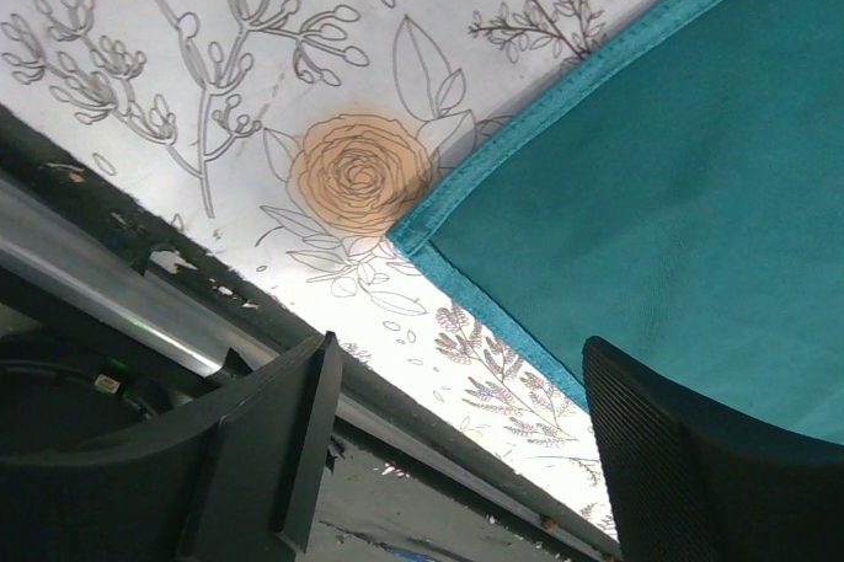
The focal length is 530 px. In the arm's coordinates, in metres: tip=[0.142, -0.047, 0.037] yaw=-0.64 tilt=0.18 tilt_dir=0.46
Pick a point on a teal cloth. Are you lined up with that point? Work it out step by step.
Teal cloth: at (728, 223)
Spot straight below the gripper: (452, 279)
Gap right in the picture ≈ 0.089 m
Gap up in the picture ≈ 0.015 m
Picture right, in the arm's axes = (cos(yaw), sin(yaw)) = (cos(-0.64), sin(-0.64)) = (0.802, -0.597)
Picture up, in the arm's axes = (-sin(yaw), cos(yaw)) = (0.597, 0.802)
Move = gap right × picture right + gap up × picture up = 0.089 × (0.802, -0.597) + 0.015 × (0.597, 0.802) = (0.080, -0.041) m
Target = tip + move = (0.142, -0.047) + (0.080, -0.041) = (0.222, -0.088) m
Distance to move = √(0.080² + (-0.041)²) = 0.090 m
Lined up (within 0.02 m)? 0.090 ≥ 0.02, so no
